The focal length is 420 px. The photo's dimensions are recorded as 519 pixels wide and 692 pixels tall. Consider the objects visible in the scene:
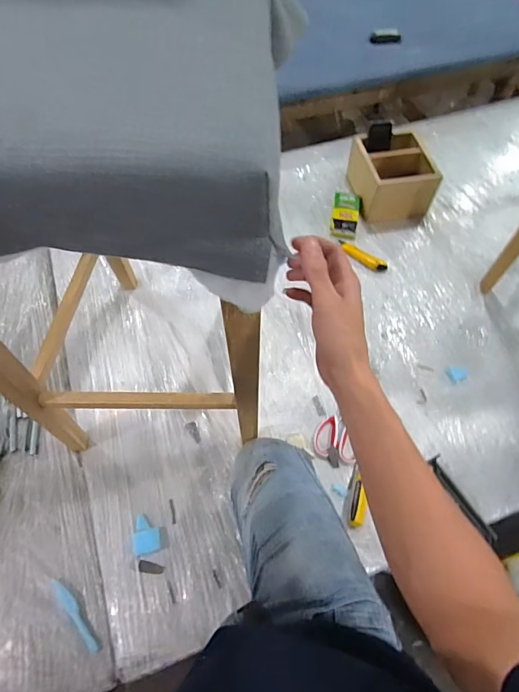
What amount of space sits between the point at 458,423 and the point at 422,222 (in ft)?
2.09

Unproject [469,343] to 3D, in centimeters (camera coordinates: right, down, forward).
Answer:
(52.9, -0.6, 105.5)

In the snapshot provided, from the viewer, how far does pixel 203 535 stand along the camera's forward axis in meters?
0.81

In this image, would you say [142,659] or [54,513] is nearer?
[142,659]

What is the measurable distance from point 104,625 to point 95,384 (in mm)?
464

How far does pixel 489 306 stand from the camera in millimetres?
1103

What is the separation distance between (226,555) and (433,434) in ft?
1.66

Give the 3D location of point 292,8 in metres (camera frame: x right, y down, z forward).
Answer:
(0.042, -0.422, 0.525)

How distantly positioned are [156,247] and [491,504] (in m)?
0.84

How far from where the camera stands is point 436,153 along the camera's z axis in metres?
1.41

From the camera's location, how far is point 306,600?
1.744 feet

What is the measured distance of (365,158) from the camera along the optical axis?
1.19 meters

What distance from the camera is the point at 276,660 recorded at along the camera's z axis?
35.7cm

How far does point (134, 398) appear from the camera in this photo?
70.8 centimetres

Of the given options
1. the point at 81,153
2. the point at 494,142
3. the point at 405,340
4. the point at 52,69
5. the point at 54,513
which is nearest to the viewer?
the point at 81,153

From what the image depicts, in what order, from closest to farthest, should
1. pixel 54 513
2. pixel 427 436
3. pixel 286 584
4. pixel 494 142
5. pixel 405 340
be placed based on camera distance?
pixel 286 584, pixel 54 513, pixel 427 436, pixel 405 340, pixel 494 142

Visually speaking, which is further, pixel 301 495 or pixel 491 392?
pixel 491 392

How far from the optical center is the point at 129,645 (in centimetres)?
71.8

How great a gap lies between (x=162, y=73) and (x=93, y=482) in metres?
0.76

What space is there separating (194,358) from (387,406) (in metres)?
0.67

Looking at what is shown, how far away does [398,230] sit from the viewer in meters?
1.25

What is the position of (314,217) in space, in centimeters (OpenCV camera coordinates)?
(16.3, -38.1, 124.7)

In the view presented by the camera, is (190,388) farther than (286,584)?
Yes
